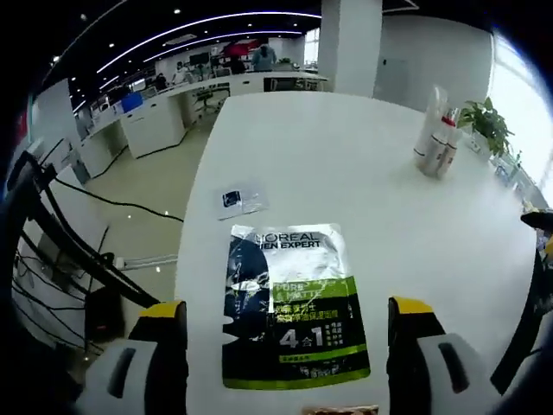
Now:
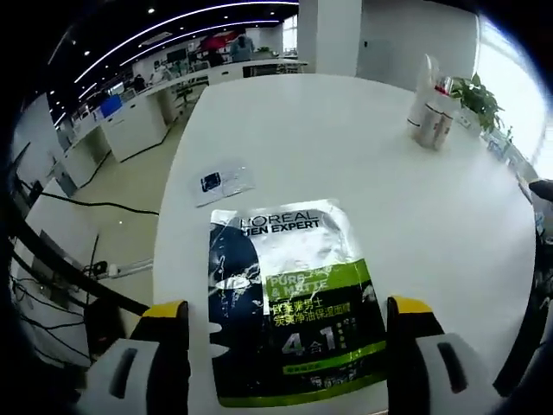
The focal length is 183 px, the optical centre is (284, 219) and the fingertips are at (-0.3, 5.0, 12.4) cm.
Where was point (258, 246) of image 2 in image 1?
[269, 258]
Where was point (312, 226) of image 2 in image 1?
[314, 246]
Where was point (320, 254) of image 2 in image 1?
[318, 269]
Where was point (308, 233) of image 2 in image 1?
[310, 252]
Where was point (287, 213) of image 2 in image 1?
[294, 233]
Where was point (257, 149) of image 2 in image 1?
[274, 171]
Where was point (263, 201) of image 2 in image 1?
[275, 221]
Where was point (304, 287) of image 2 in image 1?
[302, 294]
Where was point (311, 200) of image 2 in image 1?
[316, 223]
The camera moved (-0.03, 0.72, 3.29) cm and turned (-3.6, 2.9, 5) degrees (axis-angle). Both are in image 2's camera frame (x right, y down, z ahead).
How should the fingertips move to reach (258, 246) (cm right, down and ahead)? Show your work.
Same point in image 1: (269, 258)
Lens distortion: small
Without the rotation = (269, 258) rotated by (3.6, -2.9, -5) degrees = (263, 248)
Shift in x = 263 - 258 = 5 px, too small to triangulate
Depth ≈ 13.8 cm
Right of the camera = (x - centre x) × depth / focal length = (258 - 284) × 13.8 / 183 = -2.0 cm
Down from the camera = (y - centre y) × depth / focal length = (246 - 219) × 13.8 / 183 = 2.0 cm
Offset = (right, down, depth) - fingertips = (-2.0, 2.0, 13.8) - (-0.3, 5.0, 12.4) = (-1.7, -3.0, 1.4) cm
Between the fingers? no
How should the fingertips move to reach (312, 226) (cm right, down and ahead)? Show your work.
Same point in image 1: (314, 246)
Lens distortion: small
Without the rotation = (314, 246) rotated by (3.6, -2.9, -5) degrees = (306, 232)
Shift in x = 306 - 312 = -6 px, too small to triangulate
Depth ≈ 14.9 cm
Right of the camera = (x - centre x) × depth / focal length = (312 - 284) × 14.9 / 183 = 2.3 cm
Down from the camera = (y - centre y) × depth / focal length = (226 - 219) × 14.9 / 183 = 0.6 cm
Offset = (right, down, depth) - fingertips = (2.3, 0.6, 14.9) - (-0.3, 5.0, 12.4) = (2.6, -4.4, 2.5) cm
Between the fingers? no
